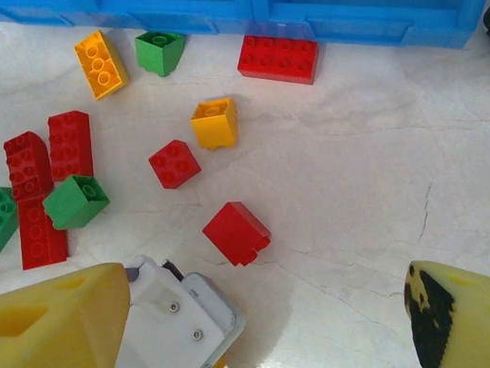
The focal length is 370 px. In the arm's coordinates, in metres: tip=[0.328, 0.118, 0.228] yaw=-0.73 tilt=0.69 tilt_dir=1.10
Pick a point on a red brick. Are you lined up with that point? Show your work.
Red brick: pixel (278, 59)
Going straight down, the gripper lands at: (321, 236)
Error right in the image ≈ -0.028 m
Error up in the image ≈ 0.144 m
Image right, in the arm's axes = (cos(yaw), sin(yaw)) = (cos(-0.73), sin(-0.73)) = (0.745, -0.667)
Image up, in the arm's axes = (-sin(yaw), cos(yaw)) = (0.667, 0.745)
Move = error right × image right + error up × image up = -0.028 × (0.745, -0.667) + 0.144 × (0.667, 0.745) = (0.075, 0.126) m
Goal = tip + move = (0.328, 0.118) + (0.075, 0.126) = (0.403, 0.244) m
Distance to move = √(0.075² + 0.126²) = 0.147 m
Lined up (within 0.02 m)? 0.147 ≥ 0.02, so no
